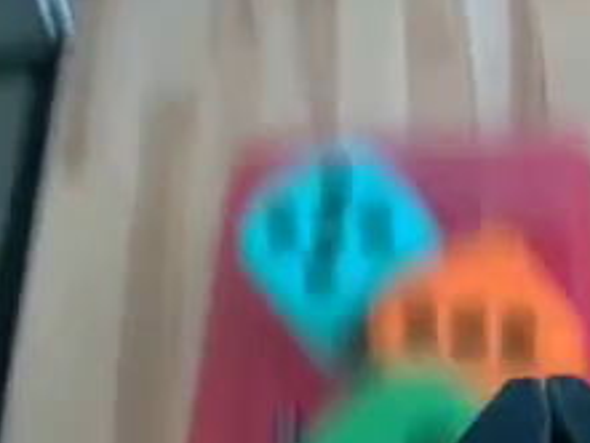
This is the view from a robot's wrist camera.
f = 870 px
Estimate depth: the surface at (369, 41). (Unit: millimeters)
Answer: about 575 millimeters
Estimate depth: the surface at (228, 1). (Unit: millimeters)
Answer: about 628 millimeters
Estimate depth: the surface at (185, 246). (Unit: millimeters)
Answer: about 535 millimeters
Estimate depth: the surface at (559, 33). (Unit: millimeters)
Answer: about 537 millimeters
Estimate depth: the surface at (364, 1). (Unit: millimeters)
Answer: about 594 millimeters
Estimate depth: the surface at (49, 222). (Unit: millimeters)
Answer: about 572 millimeters
